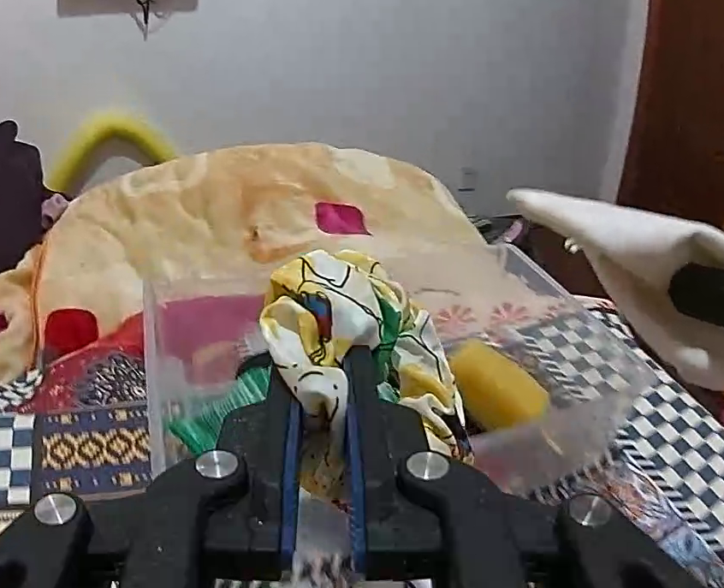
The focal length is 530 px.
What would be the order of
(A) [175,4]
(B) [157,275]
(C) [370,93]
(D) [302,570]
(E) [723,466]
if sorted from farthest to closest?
(C) [370,93], (A) [175,4], (B) [157,275], (E) [723,466], (D) [302,570]

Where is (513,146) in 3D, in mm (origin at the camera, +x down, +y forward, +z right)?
(-586, 2027, 624)

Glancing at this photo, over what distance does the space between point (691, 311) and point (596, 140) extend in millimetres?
2392

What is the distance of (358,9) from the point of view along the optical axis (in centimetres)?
149.6

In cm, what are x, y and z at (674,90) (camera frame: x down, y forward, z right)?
(-82.1, 184.9, 136.7)

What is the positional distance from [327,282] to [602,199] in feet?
8.685

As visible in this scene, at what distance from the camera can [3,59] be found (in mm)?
1136

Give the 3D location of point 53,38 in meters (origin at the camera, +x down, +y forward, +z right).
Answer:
(-0.704, 1.174, -0.874)

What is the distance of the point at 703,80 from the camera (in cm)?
169.4

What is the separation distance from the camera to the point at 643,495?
278 mm

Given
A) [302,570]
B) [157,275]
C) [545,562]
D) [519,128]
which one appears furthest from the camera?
[519,128]

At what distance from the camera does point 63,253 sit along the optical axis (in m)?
0.682

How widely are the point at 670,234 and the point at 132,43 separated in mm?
1533

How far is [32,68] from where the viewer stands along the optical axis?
1191 mm

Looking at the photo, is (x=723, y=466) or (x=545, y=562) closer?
(x=545, y=562)

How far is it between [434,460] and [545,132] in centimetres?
223.6

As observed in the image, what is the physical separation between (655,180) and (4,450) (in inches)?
96.59

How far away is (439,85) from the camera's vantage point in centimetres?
174.9

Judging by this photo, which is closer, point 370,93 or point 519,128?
point 370,93

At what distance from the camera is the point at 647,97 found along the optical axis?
2008mm

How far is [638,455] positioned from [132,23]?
5.032 feet

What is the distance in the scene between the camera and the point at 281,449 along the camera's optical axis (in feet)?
0.289

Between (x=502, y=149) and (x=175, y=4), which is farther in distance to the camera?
(x=502, y=149)
